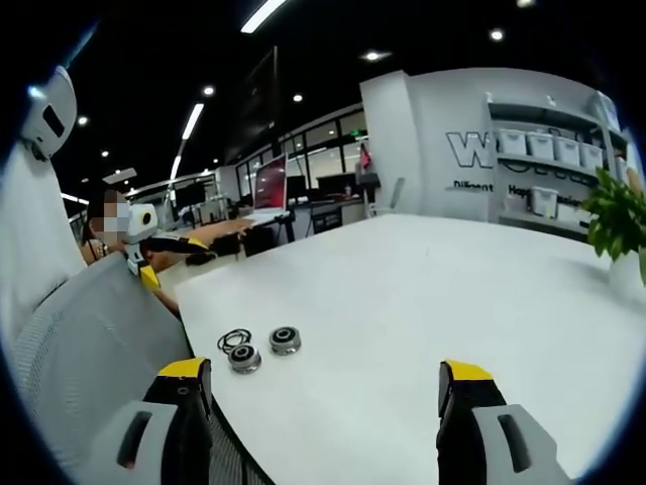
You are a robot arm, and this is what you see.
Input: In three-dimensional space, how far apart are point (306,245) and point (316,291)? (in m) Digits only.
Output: 0.37
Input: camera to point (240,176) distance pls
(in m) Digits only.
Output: 4.92
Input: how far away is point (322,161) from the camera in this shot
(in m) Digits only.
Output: 3.75
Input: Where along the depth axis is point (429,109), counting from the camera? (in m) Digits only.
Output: 1.90
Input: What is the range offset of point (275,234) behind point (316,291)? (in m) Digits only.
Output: 2.11
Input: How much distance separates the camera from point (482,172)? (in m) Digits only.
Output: 1.81
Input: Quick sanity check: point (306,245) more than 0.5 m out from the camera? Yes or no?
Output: yes
